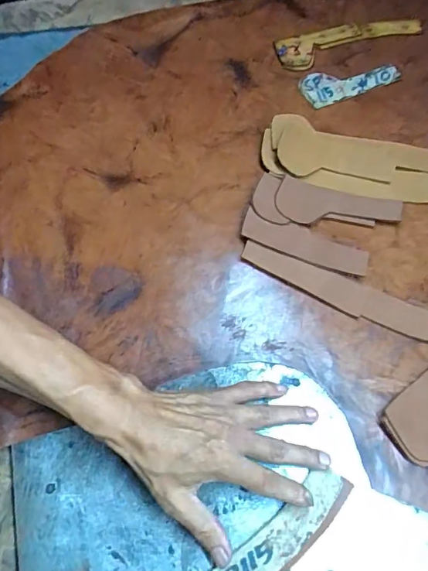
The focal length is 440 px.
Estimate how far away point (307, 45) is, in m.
0.576
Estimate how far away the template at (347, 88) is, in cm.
55.2
